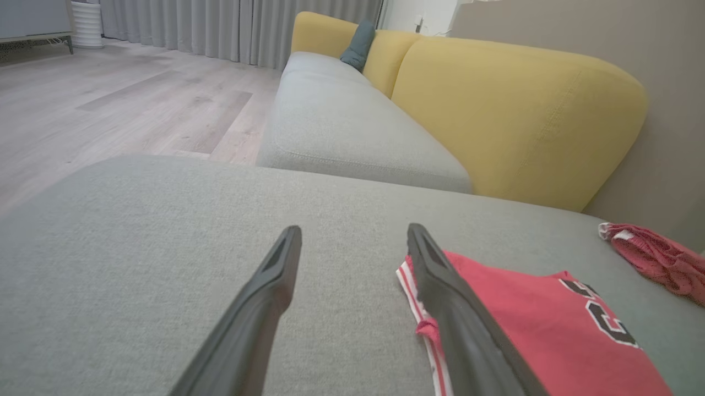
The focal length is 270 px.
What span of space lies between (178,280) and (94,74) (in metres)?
2.50

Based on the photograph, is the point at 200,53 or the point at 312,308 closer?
the point at 312,308

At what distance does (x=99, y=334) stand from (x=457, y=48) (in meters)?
1.24

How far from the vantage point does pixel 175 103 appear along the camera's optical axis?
164.2cm

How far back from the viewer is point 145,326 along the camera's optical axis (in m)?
0.19

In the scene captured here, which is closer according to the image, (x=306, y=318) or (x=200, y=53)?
(x=306, y=318)

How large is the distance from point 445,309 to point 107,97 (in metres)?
2.12

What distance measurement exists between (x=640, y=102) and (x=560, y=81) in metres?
0.21

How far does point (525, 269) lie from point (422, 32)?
7.351 ft

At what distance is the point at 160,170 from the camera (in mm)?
366

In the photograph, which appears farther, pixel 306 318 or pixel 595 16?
pixel 595 16

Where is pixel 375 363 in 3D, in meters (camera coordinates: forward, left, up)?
(0.201, -0.018, -0.117)

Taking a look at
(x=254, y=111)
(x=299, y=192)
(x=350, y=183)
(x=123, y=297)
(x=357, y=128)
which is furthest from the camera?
(x=254, y=111)

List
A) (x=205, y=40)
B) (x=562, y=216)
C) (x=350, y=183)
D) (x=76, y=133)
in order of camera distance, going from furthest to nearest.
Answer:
(x=205, y=40) → (x=76, y=133) → (x=562, y=216) → (x=350, y=183)

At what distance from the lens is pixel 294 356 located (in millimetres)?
194

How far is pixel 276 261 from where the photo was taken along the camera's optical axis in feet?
0.28

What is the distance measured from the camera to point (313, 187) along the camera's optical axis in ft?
1.33

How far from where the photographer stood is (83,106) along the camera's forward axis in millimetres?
1324

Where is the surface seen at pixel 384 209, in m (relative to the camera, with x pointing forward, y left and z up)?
(0.383, -0.045, 0.000)

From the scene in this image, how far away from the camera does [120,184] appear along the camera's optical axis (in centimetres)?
32.0

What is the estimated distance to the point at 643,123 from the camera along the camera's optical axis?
648 mm

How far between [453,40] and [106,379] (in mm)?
1383

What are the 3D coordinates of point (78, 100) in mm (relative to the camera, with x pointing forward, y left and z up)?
(1360, 1466, 584)
